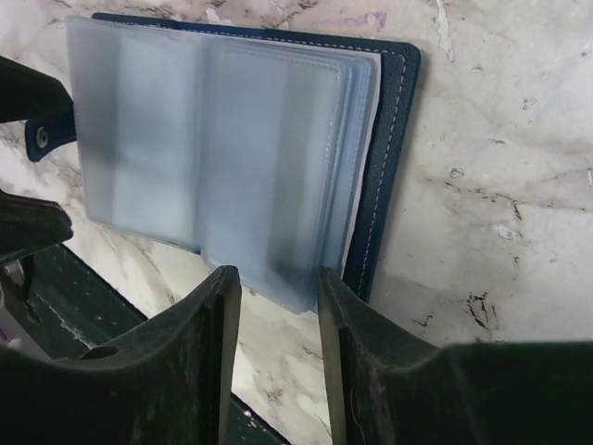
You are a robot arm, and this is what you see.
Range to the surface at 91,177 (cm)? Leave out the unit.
19.1
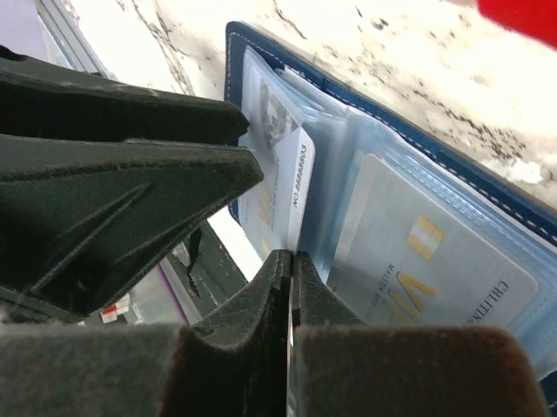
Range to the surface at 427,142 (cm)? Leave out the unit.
9.6
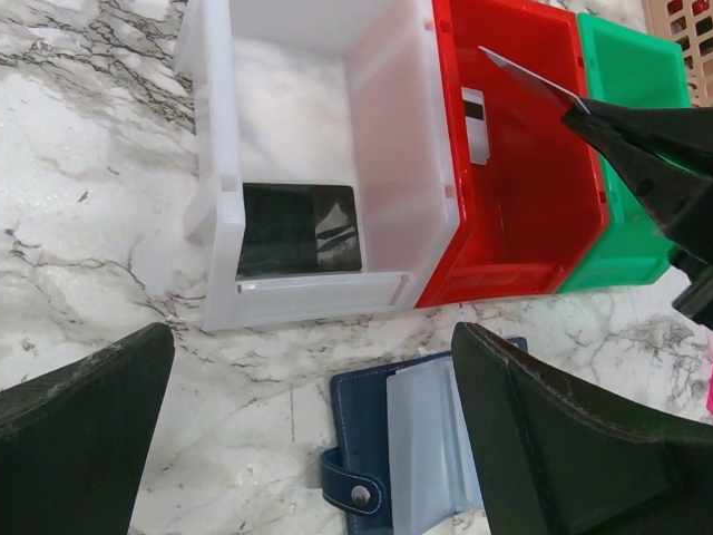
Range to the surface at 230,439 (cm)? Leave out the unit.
25.0
